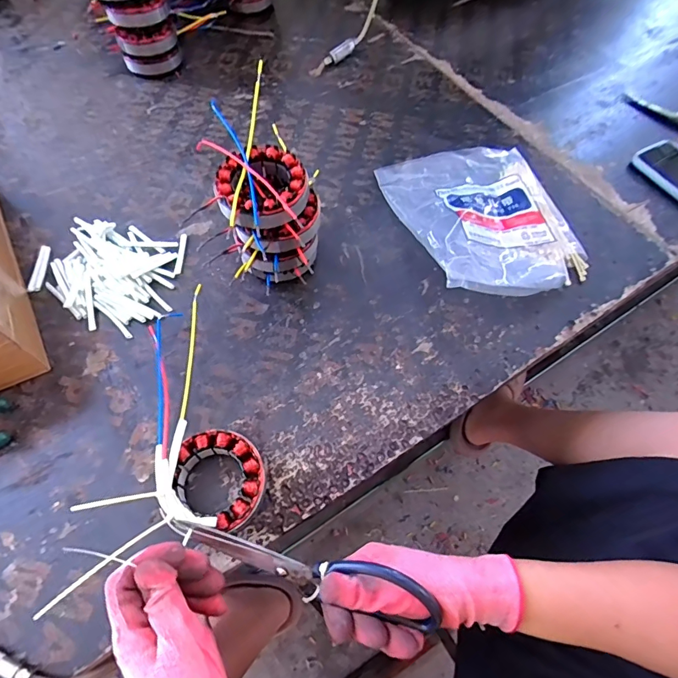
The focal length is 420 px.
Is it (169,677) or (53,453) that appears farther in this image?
(53,453)

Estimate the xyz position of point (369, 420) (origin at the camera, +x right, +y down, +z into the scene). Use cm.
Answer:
(3.0, 8.0, 41.4)

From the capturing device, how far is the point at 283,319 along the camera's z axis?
1.526ft

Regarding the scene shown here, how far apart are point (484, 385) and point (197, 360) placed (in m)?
0.299

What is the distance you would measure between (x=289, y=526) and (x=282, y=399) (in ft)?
0.387

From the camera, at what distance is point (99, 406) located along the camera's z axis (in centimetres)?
41.1

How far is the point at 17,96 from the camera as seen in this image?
2.098 ft

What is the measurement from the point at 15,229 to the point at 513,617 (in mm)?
657

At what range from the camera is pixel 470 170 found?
1.879 feet

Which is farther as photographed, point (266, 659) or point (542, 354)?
point (266, 659)

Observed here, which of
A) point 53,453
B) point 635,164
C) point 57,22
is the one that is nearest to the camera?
point 53,453

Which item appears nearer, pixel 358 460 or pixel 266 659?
pixel 358 460

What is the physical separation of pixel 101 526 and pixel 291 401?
0.194 m

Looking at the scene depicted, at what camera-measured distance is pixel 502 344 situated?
45.6 cm

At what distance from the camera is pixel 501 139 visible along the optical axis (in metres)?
0.615

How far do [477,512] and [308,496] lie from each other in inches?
25.65

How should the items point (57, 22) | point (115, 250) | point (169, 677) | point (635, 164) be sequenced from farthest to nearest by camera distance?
point (57, 22)
point (635, 164)
point (115, 250)
point (169, 677)

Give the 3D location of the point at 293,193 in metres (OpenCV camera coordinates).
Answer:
(-0.042, -0.135, 0.391)

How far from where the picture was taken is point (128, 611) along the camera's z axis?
0.276 metres

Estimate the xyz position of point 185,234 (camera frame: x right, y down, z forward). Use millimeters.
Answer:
(-188, -129, 516)

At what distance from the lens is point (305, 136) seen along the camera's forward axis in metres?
0.615

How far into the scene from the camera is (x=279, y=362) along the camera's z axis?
44.0cm

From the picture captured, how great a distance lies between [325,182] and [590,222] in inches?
13.77
